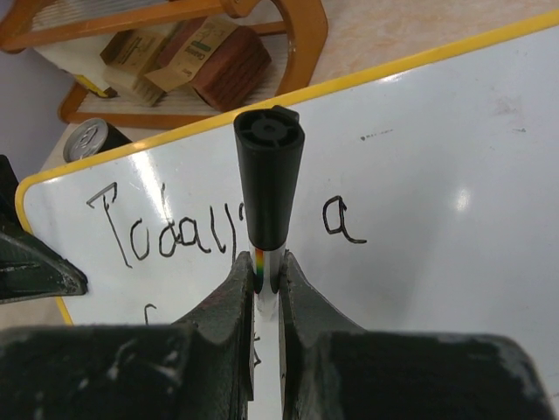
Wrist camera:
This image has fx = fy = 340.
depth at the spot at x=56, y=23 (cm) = 51.4
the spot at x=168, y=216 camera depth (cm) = 20.6
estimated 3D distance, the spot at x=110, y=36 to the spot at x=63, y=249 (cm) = 43.5
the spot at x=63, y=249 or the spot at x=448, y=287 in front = spot at x=448, y=287
